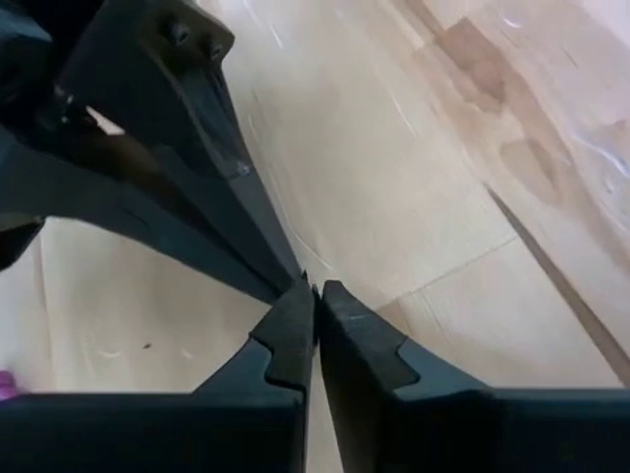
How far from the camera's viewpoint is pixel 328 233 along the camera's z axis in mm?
129

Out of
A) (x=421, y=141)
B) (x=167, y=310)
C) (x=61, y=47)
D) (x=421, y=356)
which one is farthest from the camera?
(x=167, y=310)

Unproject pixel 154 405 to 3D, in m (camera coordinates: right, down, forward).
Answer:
(-0.013, 0.014, 0.034)

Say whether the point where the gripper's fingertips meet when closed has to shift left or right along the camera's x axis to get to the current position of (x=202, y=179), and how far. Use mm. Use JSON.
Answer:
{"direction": "left", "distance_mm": 29}

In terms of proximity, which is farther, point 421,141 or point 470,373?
point 421,141

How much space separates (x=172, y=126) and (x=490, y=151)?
8.1cm

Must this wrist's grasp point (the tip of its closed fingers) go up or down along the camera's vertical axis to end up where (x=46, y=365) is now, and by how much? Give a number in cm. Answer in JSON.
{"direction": "down", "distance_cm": 3.6}

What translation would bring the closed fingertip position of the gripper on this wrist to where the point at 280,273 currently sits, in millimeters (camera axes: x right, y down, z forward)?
(-11, -8, 4)

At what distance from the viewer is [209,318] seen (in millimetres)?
140

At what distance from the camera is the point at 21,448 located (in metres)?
0.03

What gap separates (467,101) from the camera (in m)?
0.12

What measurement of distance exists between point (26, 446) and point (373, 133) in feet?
0.39

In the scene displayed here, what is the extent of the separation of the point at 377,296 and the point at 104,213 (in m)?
0.07

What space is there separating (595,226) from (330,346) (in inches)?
2.58

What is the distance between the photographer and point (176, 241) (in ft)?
0.36

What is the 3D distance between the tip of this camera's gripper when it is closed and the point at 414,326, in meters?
0.02

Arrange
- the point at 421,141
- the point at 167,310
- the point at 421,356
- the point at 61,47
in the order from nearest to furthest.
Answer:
1. the point at 421,356
2. the point at 61,47
3. the point at 421,141
4. the point at 167,310

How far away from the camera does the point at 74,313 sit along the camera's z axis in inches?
6.72

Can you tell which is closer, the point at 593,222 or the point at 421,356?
the point at 421,356

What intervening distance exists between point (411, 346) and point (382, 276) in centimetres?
4.5

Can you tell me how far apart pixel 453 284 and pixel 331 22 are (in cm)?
10.0

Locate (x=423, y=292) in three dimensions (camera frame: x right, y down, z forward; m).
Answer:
(0.028, 0.014, 0.113)

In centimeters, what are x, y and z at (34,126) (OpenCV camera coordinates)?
(-6.8, -2.7, 9.8)

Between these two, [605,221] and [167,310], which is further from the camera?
[167,310]

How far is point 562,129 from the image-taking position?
109 mm

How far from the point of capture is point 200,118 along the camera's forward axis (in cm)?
10.2

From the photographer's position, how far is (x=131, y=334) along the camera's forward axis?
153 millimetres
